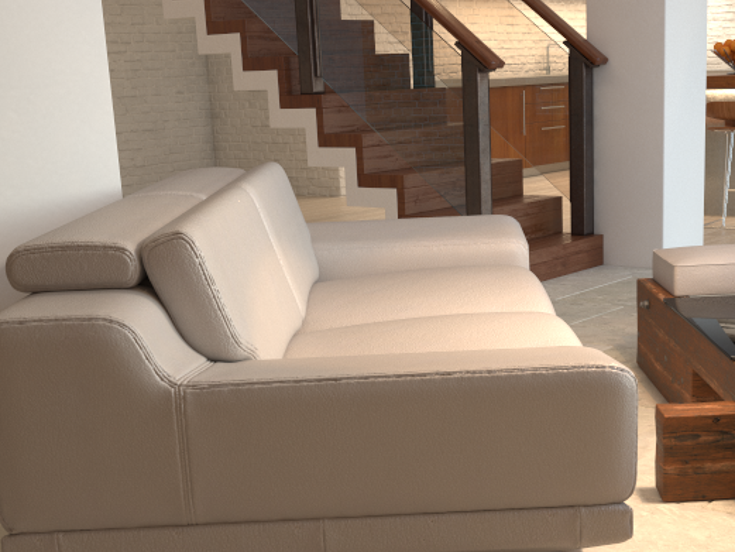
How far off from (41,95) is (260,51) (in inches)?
126

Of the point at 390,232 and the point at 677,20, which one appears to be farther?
the point at 677,20

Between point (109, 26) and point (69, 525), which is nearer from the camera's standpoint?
point (69, 525)

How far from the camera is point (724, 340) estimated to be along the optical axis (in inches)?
122

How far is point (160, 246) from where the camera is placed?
2307mm

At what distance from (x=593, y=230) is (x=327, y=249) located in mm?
2762

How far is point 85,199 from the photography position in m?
3.58

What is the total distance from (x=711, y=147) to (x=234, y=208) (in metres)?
5.98

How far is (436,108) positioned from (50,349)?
12.9ft

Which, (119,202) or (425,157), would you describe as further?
(425,157)

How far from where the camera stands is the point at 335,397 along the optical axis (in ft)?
6.80

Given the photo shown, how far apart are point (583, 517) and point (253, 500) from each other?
573 mm

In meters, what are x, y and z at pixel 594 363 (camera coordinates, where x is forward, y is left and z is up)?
(2.08, -0.39, -0.15)

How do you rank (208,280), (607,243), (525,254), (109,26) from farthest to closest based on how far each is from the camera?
(109,26), (607,243), (525,254), (208,280)

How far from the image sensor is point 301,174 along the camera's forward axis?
11.0 meters

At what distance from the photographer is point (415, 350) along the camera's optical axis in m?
2.67

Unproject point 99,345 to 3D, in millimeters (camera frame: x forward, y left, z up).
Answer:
(2065, 441, -117)

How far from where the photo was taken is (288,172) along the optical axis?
11.1 meters

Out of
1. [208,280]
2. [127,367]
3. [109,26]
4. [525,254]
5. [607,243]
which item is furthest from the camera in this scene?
[109,26]

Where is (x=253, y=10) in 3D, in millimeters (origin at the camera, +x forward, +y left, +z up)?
(6504, 573, 1334)

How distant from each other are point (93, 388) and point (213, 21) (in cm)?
481

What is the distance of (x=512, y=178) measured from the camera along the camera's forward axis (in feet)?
21.7

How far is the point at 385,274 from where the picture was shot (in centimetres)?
376
